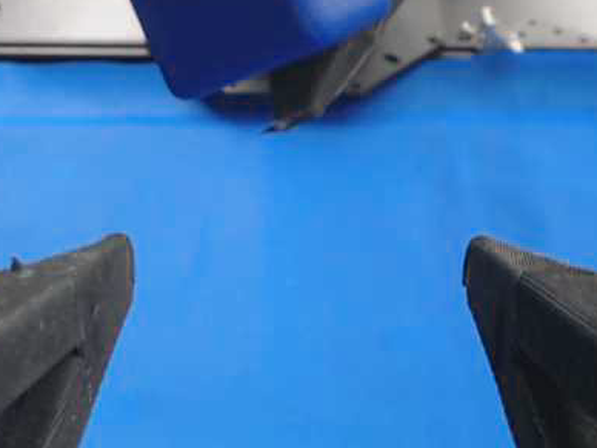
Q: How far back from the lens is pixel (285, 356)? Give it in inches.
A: 19.4 inches
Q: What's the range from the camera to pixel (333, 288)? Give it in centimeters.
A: 52.7 centimeters
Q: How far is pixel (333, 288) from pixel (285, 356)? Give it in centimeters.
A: 5.3 centimeters
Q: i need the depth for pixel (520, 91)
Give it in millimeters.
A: 642 millimeters
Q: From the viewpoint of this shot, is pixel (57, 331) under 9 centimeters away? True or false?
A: false
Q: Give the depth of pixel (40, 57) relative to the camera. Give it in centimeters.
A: 65.1 centimeters
